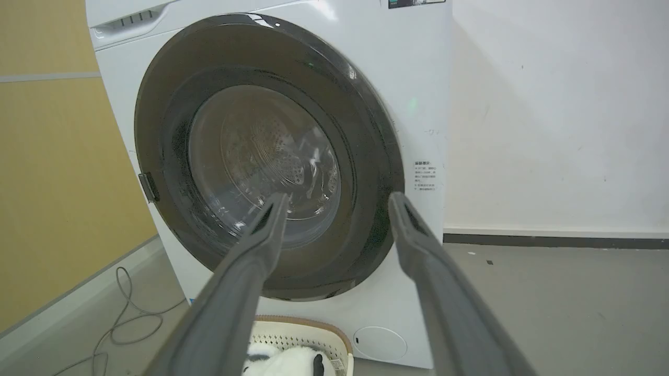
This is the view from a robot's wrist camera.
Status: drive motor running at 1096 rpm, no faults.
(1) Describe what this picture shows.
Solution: Two gripper fingers point toward a white front-loading washing machine with a round dark-rimmed door, with a light-coloured basket holding something black and white on the grey floor in front of it.
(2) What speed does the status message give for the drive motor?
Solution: 1096 rpm
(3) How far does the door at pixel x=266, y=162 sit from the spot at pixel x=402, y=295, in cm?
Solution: 35.6 cm
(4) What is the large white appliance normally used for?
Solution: Washing clothes
